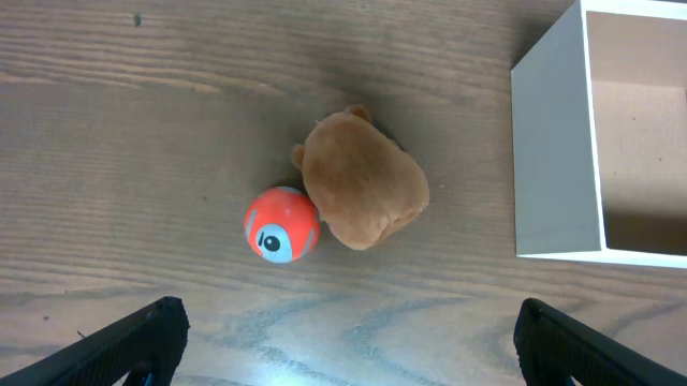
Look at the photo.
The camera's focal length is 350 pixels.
Can the hand, opened 9 centimetres, get around the brown plush toy at (x=363, y=177)?
Yes
If I'm looking through this camera, how far away is the orange ball at (x=280, y=221)? Don't use digits.
Twenty-five centimetres
Depth estimate for the brown plush toy at (x=363, y=177), please. Don't use digits.
Twenty-three centimetres
